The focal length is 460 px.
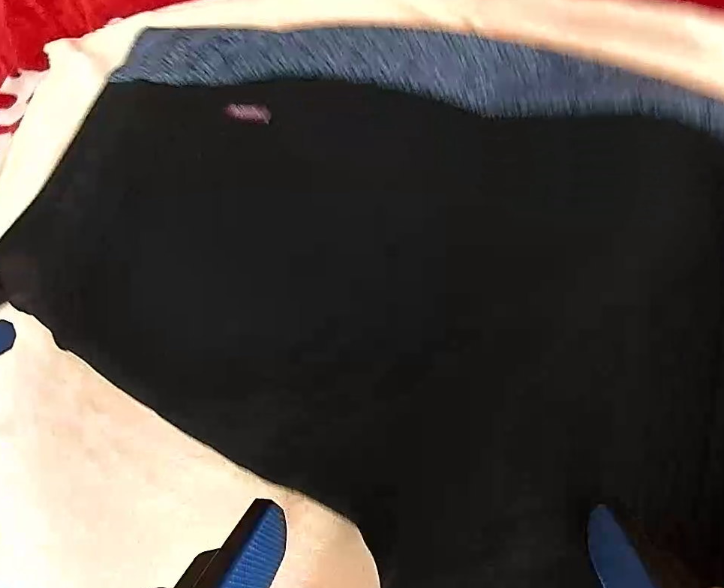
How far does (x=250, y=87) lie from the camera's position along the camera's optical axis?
0.211 m

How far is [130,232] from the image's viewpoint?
0.213m

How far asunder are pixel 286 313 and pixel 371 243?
0.130 ft

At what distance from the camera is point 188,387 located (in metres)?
0.184

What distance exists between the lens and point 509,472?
12.1cm

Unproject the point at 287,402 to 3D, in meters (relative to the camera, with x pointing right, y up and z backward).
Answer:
(-0.027, -0.038, -0.162)

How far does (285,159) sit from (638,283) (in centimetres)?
14.4

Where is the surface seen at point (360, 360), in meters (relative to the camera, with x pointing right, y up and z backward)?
(-0.001, -0.022, -0.154)

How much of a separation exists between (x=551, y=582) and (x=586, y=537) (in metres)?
0.017

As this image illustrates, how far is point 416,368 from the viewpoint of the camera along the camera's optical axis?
146 millimetres

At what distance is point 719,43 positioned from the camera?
5.47 inches

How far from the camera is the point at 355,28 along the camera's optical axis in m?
0.197

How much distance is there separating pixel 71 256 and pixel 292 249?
14.8 centimetres

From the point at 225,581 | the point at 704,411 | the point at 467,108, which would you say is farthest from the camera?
the point at 467,108

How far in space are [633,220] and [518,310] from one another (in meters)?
0.049

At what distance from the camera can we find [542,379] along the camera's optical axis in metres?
0.126

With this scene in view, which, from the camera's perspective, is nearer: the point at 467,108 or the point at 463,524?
the point at 463,524

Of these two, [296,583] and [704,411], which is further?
[296,583]

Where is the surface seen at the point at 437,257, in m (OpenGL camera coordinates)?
(0.025, 0.013, -0.155)

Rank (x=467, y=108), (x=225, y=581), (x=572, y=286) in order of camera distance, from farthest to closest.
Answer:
(x=467, y=108)
(x=572, y=286)
(x=225, y=581)

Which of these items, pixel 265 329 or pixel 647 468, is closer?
pixel 647 468

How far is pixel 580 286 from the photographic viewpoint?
13.0cm

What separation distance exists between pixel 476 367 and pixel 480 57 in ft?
0.423
